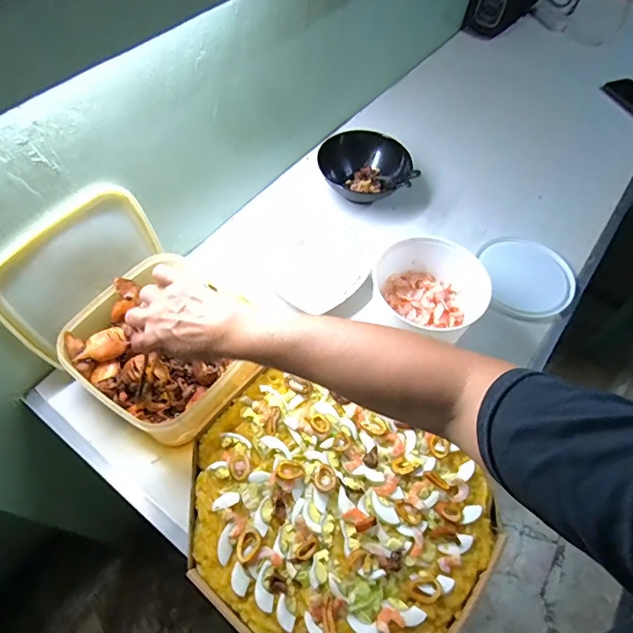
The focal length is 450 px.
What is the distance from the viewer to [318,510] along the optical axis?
51.4 centimetres

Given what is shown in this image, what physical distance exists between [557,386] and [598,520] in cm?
8.3

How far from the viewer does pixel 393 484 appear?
0.532 metres

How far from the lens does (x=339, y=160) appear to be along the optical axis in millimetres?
820

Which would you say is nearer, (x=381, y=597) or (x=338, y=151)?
(x=381, y=597)

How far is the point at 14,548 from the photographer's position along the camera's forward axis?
1088 mm

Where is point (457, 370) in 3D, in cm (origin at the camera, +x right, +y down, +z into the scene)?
(10.2, 3.9, 32.4)

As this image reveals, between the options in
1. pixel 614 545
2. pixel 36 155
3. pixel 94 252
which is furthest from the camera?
pixel 94 252

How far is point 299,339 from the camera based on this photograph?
387mm

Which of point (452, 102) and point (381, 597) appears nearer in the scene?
point (381, 597)

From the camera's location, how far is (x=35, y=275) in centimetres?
52.6

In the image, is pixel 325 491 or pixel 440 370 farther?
pixel 325 491

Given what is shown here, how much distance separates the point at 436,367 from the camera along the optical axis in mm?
330

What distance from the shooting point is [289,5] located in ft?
2.122

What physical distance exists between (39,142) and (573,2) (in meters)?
1.540

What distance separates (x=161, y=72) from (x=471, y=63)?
3.315ft

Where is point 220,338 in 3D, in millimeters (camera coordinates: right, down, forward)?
(-89, 21, 419)

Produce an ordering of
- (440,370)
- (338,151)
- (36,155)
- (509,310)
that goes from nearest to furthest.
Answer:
(440,370)
(36,155)
(509,310)
(338,151)

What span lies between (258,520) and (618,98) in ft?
3.944

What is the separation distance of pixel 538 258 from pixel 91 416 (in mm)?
739

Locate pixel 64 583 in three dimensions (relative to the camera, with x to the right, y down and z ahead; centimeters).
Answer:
(-64.2, 68.0, 114.5)

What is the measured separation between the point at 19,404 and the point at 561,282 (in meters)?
0.841

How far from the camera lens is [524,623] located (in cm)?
108.0
